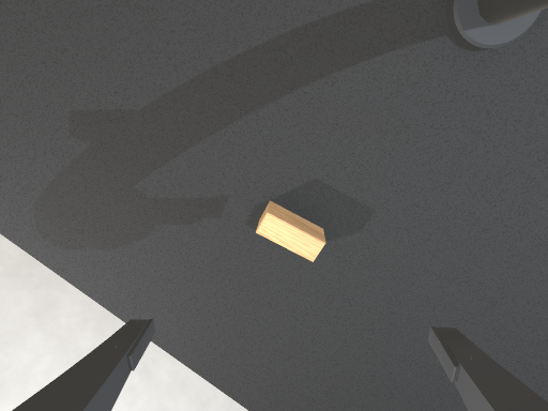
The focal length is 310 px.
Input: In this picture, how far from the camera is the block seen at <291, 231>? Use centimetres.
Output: 38.4 cm
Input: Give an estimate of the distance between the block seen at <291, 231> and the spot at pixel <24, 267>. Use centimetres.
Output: 62.5 cm
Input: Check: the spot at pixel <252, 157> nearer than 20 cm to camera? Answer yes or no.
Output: No
